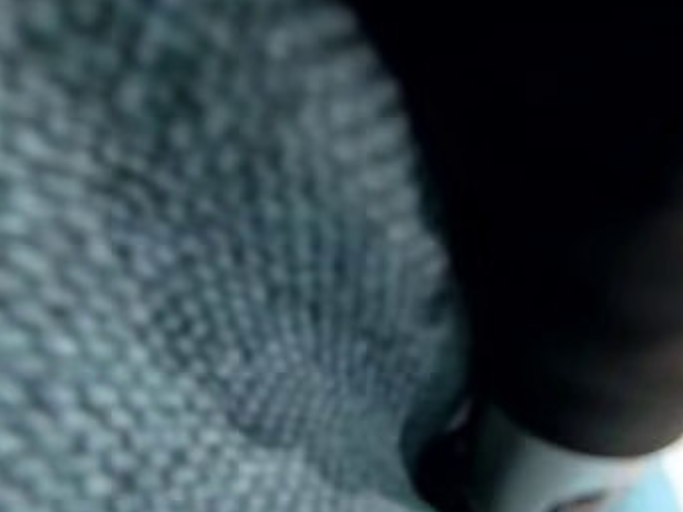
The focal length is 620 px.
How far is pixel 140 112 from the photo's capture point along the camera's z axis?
0.064m

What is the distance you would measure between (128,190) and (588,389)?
2.22 inches

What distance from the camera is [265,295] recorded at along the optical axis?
2.78 inches

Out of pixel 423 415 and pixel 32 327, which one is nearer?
pixel 32 327

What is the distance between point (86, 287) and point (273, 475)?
27mm

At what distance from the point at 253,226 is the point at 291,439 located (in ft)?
0.079

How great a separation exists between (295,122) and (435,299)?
0.028 meters

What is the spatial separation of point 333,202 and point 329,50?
15 millimetres

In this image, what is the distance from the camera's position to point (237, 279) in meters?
0.069

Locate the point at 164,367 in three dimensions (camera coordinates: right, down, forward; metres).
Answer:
(-0.018, 0.011, 0.063)

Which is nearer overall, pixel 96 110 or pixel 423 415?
pixel 96 110

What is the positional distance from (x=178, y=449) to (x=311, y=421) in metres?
0.017

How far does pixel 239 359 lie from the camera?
0.225 ft

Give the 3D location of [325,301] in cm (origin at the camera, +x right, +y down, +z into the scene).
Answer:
(-0.2, 0.5, 7.4)

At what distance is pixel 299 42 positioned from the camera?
68 millimetres

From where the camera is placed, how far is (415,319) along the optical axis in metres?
0.080

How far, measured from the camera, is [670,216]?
61 millimetres

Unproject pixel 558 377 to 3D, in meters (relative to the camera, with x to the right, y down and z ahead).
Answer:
(0.027, 0.015, 0.075)

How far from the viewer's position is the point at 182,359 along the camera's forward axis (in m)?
0.065

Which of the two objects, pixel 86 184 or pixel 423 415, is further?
pixel 423 415

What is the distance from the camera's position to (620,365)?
0.229 feet
